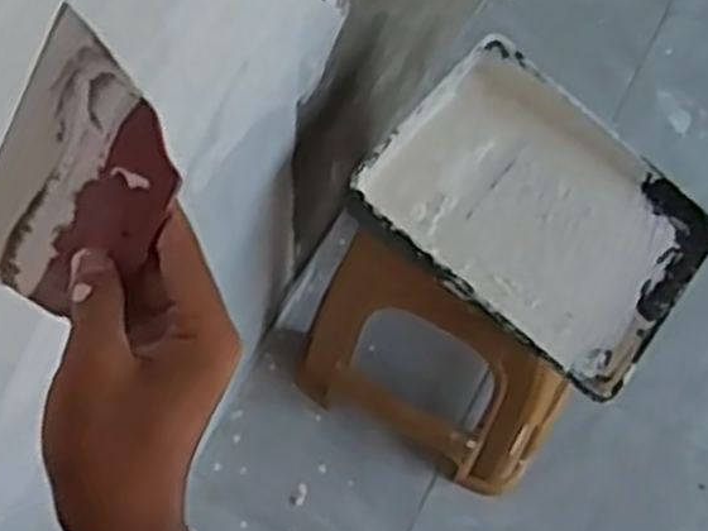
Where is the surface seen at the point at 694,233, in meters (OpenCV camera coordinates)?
(0.378, -0.036, 1.084)

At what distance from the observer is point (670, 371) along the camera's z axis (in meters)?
1.46

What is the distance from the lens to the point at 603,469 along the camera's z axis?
4.558ft

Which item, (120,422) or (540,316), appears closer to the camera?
(120,422)

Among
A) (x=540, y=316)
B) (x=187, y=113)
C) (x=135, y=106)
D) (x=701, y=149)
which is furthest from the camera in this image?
(x=701, y=149)

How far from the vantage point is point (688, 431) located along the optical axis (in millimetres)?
1429

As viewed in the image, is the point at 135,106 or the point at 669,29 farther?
the point at 669,29

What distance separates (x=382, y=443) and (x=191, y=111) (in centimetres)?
77.2

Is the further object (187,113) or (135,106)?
(187,113)

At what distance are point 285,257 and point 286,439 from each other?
0.28 m

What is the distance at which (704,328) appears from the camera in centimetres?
147.9

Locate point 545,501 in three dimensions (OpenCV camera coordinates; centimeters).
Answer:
(26.3, 32.3, 137.0)

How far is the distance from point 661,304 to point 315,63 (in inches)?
17.54

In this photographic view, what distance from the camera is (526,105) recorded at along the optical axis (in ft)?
3.64

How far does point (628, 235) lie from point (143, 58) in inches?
25.22

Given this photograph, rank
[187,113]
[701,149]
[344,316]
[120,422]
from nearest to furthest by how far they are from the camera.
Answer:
[120,422] → [187,113] → [344,316] → [701,149]

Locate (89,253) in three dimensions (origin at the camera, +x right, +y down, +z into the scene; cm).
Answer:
(-10.9, -0.5, 41.3)

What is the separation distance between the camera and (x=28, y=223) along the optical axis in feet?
1.46

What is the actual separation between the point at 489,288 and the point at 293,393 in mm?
463

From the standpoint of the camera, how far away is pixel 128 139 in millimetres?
411

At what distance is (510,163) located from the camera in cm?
110.1

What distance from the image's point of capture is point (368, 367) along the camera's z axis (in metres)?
1.46

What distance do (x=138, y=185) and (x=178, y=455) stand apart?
11.0 cm
